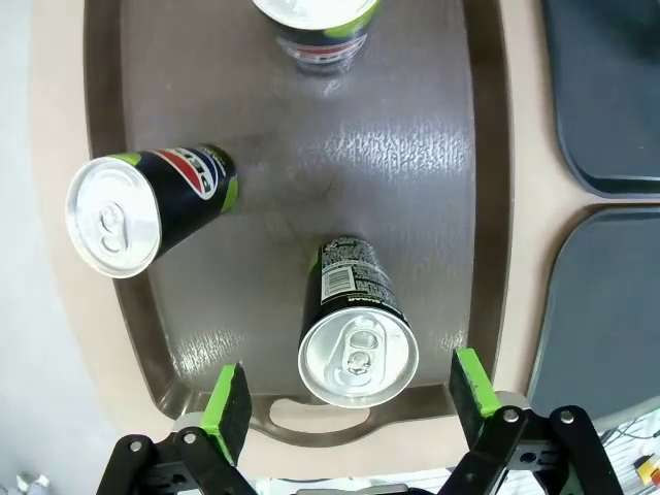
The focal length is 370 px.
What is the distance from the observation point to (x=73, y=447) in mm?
363

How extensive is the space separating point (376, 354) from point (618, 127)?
27.4 centimetres

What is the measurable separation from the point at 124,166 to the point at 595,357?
1.347ft

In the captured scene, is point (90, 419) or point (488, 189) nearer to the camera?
point (488, 189)

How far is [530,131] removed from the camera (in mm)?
238

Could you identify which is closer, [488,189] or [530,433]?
[530,433]

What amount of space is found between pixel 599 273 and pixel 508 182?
0.144 meters

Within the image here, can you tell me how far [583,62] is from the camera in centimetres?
21.6

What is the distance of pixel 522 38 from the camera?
21.6 cm

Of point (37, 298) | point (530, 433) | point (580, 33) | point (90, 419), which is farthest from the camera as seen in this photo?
point (90, 419)

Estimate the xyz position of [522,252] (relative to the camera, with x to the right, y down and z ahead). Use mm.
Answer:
(150, 0, 266)

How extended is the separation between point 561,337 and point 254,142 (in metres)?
0.306

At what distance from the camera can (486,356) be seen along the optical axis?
27.4 centimetres

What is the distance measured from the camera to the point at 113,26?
208 mm

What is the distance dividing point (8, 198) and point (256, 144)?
254 mm

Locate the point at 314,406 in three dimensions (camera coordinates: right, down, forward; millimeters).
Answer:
(-14, 134, 307)

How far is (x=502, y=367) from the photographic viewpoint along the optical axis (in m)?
0.300

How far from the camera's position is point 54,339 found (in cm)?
30.3

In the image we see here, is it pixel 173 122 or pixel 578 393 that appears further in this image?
pixel 578 393

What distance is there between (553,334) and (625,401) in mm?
193

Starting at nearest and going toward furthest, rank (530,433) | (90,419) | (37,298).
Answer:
(530,433), (37,298), (90,419)

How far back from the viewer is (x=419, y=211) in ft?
0.836

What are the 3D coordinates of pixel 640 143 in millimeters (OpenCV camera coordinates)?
(270, -94, 233)
